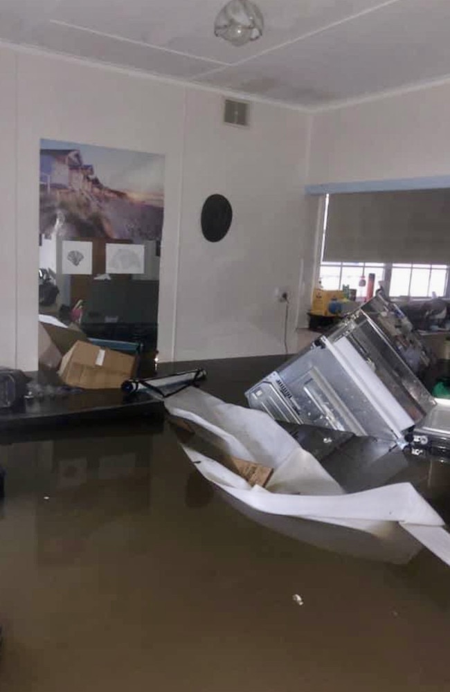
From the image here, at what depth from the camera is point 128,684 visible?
36.7 inches

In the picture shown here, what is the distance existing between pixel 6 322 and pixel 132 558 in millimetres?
1987

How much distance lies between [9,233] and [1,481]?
5.54 feet

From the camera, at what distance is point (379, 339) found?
222 centimetres

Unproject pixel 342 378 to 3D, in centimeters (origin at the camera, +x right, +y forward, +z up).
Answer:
(40, 206, -11)

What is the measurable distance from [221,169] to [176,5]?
1.32m

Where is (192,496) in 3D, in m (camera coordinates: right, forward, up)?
(-0.09, 1.61, -0.40)

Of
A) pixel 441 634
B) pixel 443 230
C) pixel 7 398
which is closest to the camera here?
pixel 441 634

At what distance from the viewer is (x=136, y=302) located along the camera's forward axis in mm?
3311

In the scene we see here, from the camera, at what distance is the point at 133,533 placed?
1396 millimetres

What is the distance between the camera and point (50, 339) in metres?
3.04

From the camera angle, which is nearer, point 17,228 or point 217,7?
point 217,7

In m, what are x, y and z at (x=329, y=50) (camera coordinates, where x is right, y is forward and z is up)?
(0.45, 2.59, 1.28)

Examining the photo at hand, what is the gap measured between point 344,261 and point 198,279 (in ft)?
3.37

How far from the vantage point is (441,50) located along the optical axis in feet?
8.35

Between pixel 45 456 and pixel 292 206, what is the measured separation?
2.50 metres

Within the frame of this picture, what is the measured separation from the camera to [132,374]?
2.60 metres

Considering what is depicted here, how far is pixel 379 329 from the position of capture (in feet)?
7.33

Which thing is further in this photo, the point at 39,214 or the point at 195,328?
the point at 195,328

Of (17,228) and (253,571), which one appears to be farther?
(17,228)

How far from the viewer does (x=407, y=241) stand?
3938 millimetres

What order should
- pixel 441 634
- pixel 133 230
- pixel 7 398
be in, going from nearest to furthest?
1. pixel 441 634
2. pixel 7 398
3. pixel 133 230

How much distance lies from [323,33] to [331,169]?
1315 millimetres
